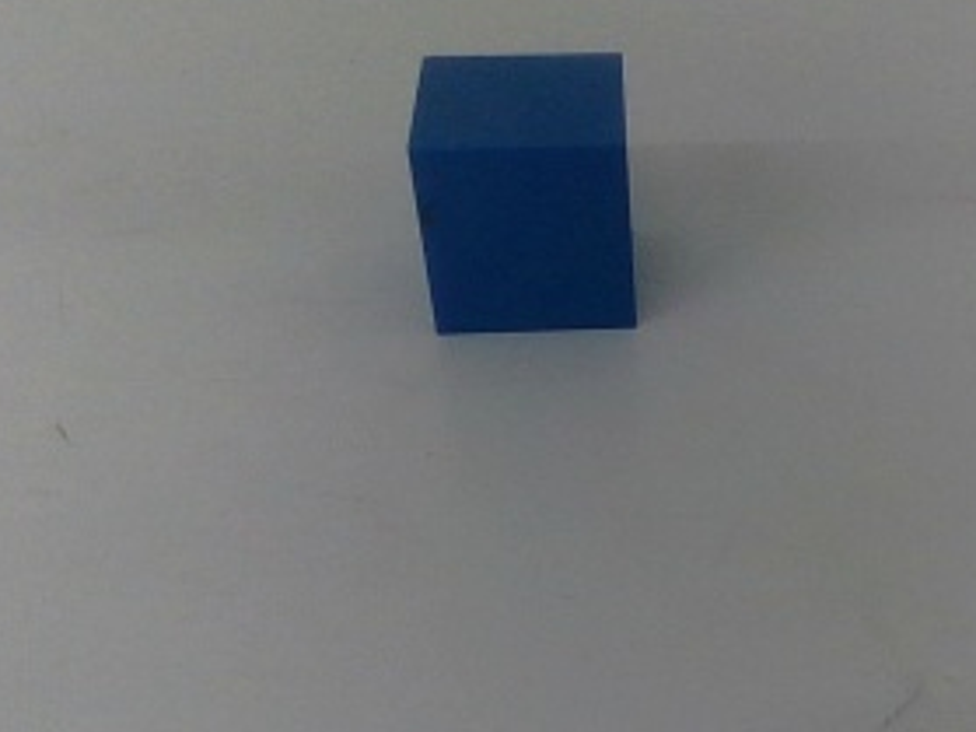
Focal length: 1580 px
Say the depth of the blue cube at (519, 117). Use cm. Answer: 37.8 centimeters
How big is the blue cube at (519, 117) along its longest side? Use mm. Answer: 69 millimeters
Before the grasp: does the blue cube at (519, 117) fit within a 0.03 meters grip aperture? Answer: no
